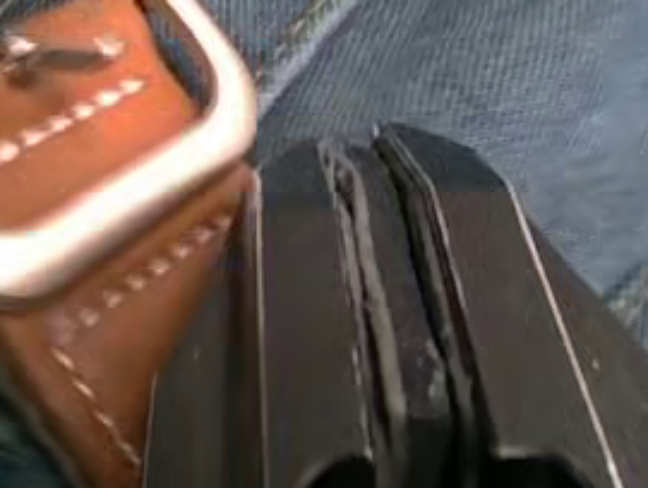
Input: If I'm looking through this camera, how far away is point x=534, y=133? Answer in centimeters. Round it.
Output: 12 centimeters
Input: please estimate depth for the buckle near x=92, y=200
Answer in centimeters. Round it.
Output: 9 centimeters
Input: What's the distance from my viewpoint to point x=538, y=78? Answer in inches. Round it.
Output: 5 inches
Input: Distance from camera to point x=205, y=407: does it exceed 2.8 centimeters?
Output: yes
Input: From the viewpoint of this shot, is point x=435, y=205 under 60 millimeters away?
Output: no
